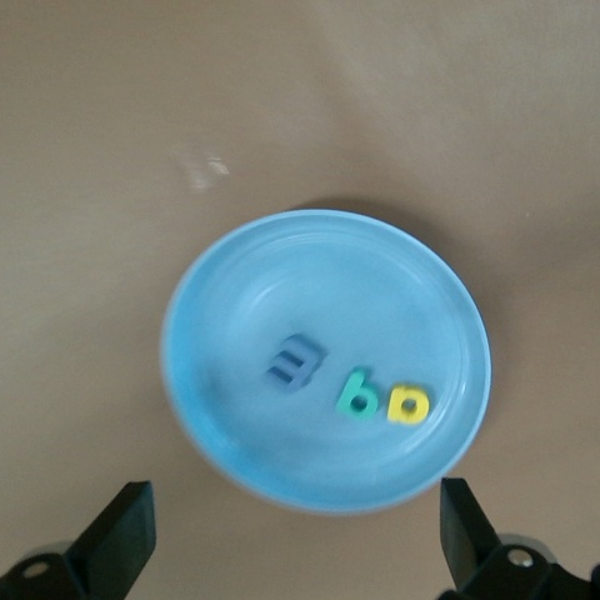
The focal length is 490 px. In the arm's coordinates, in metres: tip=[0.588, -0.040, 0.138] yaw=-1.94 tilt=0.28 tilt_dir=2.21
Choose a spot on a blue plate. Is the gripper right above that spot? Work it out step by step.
Blue plate: pixel (328, 353)
Going straight down, the gripper lands at: (347, 331)
Offset right in the picture: about -0.013 m
Offset up in the picture: about -0.015 m
Picture right, in the arm's axes = (cos(yaw), sin(yaw)) = (cos(-1.94), sin(-1.94)) = (-0.361, -0.933)
Picture up, in the arm's axes = (-sin(yaw), cos(yaw)) = (0.933, -0.361)
Move = offset right * picture right + offset up * picture up = -0.013 * (-0.361, -0.933) + (-0.015) * (0.933, -0.361) = (-0.009, 0.018) m
New position = tip + move = (0.588, -0.040) + (-0.009, 0.018) = (0.579, -0.022) m
Distance to move = sqrt((-0.009)^2 + 0.018^2) = 0.02012 m
Lined up (within 0.02 m)? 0.02012 >= 0.02, so no
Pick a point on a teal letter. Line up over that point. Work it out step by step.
Teal letter: pixel (358, 400)
Going straight down, the gripper lands at: (347, 331)
Offset right in the picture: about 0.006 m
Offset up in the picture: about -0.047 m
Picture right, in the arm's axes = (cos(yaw), sin(yaw)) = (cos(-1.94), sin(-1.94)) = (-0.361, -0.933)
Picture up, in the arm's axes = (-sin(yaw), cos(yaw)) = (0.933, -0.361)
Move = offset right * picture right + offset up * picture up = 0.006 * (-0.361, -0.933) + (-0.047) * (0.933, -0.361) = (-0.046, 0.011) m
New position = tip + move = (0.588, -0.040) + (-0.046, 0.011) = (0.542, -0.029) m
Distance to move = sqrt((-0.046)^2 + 0.011^2) = 0.047 m
Lined up already (within 0.02 m)? 0.047 >= 0.02, so no
